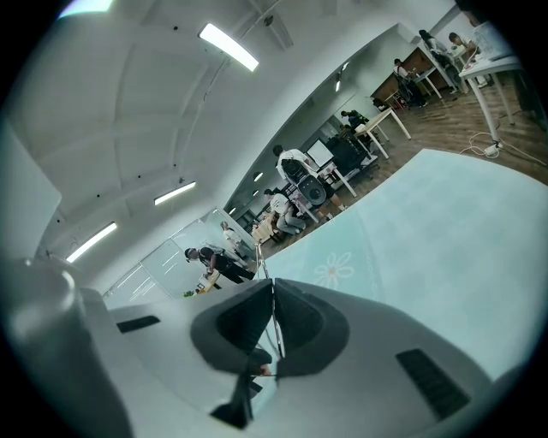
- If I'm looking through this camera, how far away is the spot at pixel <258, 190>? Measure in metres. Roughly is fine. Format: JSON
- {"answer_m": 4.90}
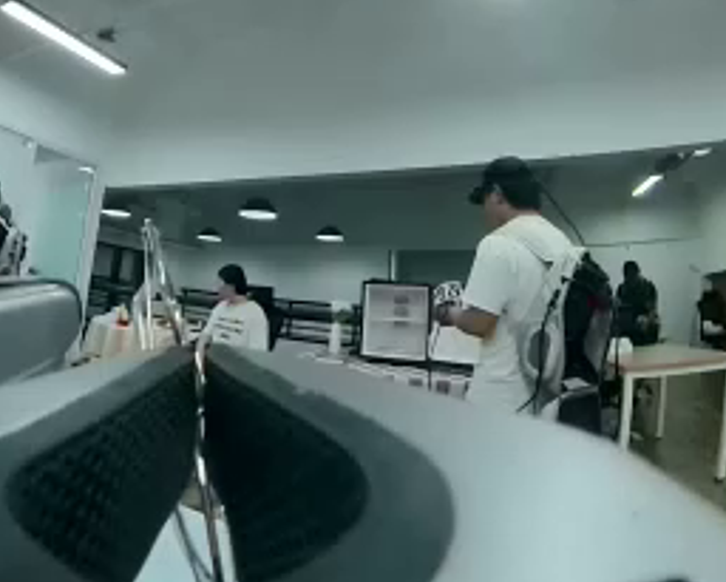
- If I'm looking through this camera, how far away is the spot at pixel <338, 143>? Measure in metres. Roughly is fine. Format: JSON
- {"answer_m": 3.52}
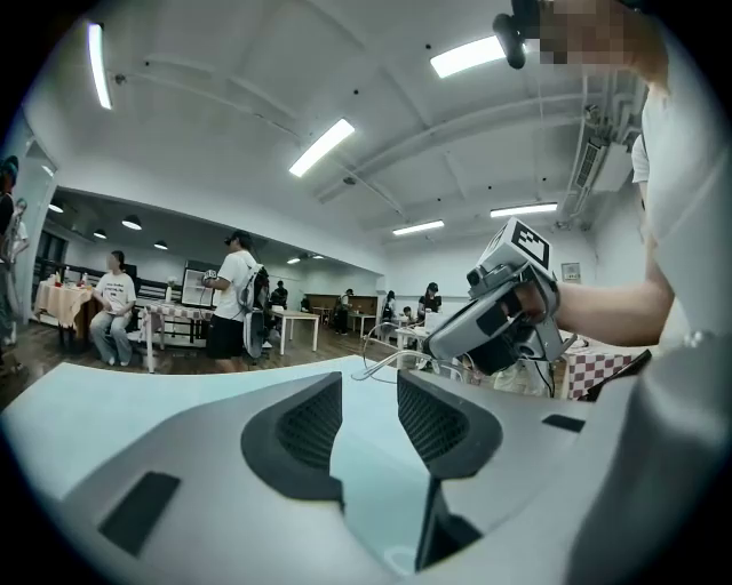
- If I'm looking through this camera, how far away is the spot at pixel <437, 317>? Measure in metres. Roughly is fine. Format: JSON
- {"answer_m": 2.01}
